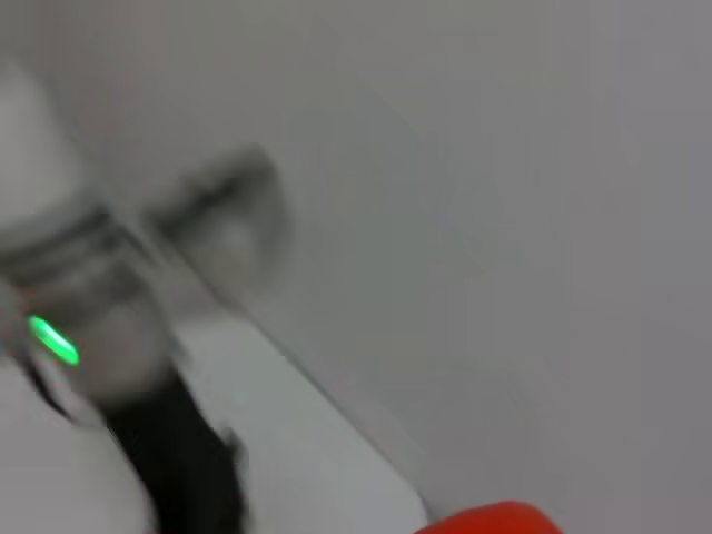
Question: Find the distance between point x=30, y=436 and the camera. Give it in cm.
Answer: I'd say 64.2 cm.

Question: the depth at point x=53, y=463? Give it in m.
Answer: Roughly 0.617 m.

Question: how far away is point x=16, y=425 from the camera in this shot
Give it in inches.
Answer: 25.7 in from the camera.

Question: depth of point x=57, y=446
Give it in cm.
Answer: 63.6 cm from the camera.

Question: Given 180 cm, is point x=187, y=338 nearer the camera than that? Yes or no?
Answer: yes

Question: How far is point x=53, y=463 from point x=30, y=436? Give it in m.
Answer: ~0.046 m

